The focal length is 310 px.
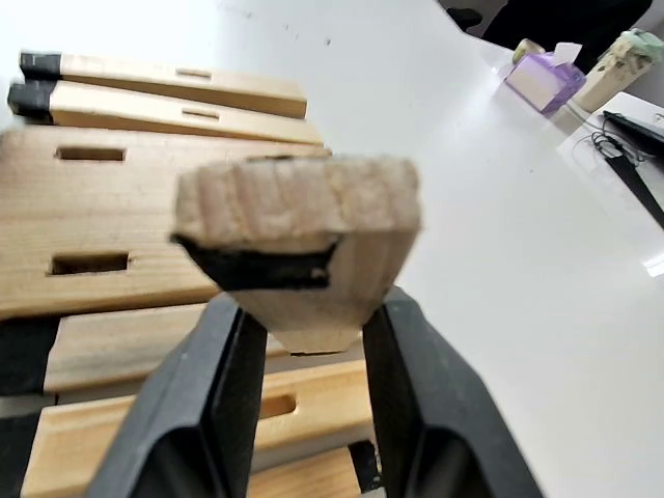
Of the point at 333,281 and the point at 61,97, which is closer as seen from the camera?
the point at 333,281

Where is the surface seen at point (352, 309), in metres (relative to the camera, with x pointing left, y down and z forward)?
(-0.006, 0.010, 0.071)

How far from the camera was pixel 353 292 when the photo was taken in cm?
6.2

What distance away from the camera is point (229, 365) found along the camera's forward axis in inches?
2.46

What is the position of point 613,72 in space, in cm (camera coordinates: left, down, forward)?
(-55.4, -37.6, 59.5)

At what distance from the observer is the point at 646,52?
551mm

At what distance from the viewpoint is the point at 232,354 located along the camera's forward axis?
0.064 metres

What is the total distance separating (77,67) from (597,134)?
2.649 feet

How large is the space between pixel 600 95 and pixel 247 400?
887 millimetres

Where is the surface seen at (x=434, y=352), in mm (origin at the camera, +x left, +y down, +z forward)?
(-22, 17, 64)

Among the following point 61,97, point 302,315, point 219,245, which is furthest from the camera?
point 61,97

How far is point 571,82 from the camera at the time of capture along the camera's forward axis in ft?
1.762

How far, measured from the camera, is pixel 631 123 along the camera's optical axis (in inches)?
24.50

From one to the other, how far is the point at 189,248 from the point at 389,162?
3.6 centimetres

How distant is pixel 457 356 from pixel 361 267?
0.092 feet

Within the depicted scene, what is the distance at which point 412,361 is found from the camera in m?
0.062

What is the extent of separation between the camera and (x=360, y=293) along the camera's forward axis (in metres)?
0.063

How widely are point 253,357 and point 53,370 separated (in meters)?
0.112

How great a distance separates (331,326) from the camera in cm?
8.3

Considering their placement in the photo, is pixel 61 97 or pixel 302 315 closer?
pixel 302 315

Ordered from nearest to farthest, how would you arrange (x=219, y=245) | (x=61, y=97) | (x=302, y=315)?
(x=219, y=245) < (x=302, y=315) < (x=61, y=97)

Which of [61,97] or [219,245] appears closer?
[219,245]

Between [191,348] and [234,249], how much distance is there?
2.7 cm
